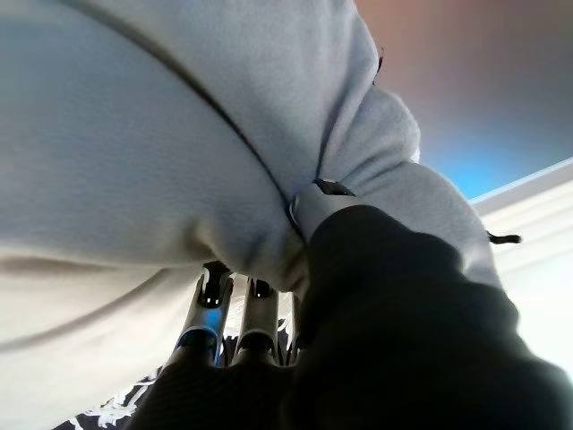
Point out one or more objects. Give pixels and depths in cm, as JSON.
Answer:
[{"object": "cushion", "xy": [134, 133], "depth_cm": 8.0}]

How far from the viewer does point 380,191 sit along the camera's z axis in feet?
0.381

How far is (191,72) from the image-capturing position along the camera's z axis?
86mm

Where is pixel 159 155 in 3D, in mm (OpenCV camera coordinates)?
(-37, -20, 83)

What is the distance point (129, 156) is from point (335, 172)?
73 millimetres

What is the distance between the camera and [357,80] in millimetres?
118

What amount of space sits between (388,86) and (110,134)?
0.832m

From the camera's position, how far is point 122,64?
0.259 ft

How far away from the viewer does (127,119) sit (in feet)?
0.260

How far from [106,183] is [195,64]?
0.149 ft

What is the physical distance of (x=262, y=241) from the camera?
3.82 inches

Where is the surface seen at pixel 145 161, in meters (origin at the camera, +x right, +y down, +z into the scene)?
(-0.041, -0.018, 0.082)

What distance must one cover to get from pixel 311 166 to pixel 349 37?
0.060 meters

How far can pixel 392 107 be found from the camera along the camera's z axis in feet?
0.381

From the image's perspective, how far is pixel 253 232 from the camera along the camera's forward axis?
96 millimetres
